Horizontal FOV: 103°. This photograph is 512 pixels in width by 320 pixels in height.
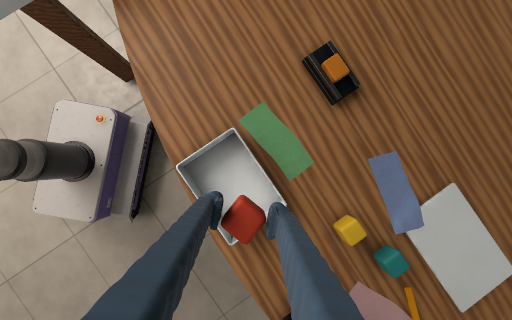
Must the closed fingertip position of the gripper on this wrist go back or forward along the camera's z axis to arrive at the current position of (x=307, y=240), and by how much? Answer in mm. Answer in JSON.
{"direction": "back", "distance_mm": 121}

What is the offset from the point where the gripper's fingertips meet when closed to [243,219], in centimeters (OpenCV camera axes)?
(-0.1, 0.3, -1.8)

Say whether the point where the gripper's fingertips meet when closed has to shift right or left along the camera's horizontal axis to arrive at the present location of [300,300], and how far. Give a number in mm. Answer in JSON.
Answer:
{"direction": "right", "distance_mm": 40}

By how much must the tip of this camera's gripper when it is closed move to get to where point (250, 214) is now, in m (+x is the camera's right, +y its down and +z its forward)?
(0.009, -0.004, -0.018)

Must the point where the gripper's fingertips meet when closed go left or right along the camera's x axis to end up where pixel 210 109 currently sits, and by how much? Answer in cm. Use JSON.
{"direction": "left", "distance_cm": 9.8}

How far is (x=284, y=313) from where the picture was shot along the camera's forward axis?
50.5 centimetres

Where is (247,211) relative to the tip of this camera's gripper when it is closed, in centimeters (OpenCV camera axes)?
(0.5, -0.8, -1.8)

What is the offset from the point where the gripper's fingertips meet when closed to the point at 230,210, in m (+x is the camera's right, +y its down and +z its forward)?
(-0.019, -0.009, -0.015)

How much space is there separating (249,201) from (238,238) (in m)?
0.052

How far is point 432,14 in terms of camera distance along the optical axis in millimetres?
543

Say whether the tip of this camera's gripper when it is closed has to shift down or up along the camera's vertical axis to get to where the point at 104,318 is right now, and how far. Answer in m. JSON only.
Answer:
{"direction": "up", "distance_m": 0.029}

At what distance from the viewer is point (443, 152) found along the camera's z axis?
1.749 ft

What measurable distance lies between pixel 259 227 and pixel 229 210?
0.154ft

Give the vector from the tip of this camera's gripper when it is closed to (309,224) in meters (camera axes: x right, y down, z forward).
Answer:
(0.151, 0.085, 0.221)

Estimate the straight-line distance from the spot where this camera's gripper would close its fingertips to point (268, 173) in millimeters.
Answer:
230

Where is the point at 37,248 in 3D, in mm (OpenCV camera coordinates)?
(-1277, 517, 1187)

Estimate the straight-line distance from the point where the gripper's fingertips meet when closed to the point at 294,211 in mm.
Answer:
253

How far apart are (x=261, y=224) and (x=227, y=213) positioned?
4.9 cm

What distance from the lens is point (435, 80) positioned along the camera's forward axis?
0.538 m

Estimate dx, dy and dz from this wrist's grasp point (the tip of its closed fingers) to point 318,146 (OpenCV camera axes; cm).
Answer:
(17.6, -11.2, 22.8)
